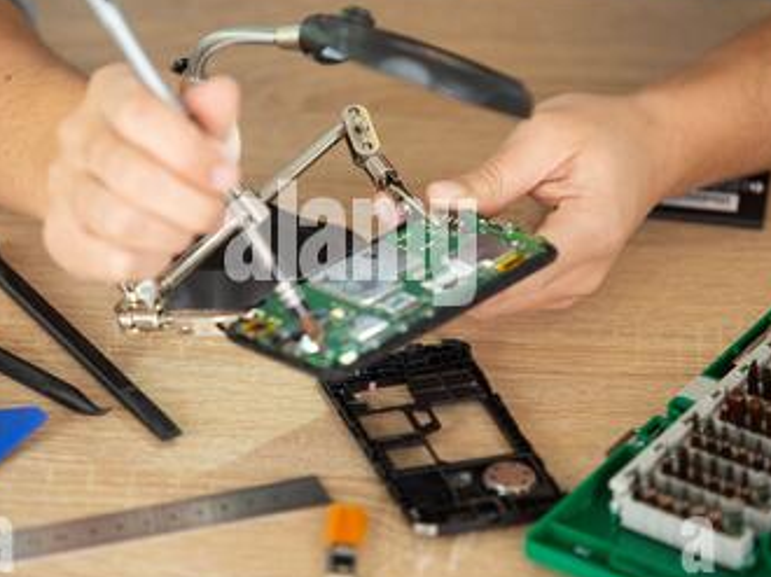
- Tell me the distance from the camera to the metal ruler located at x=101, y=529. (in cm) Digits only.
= 78.1
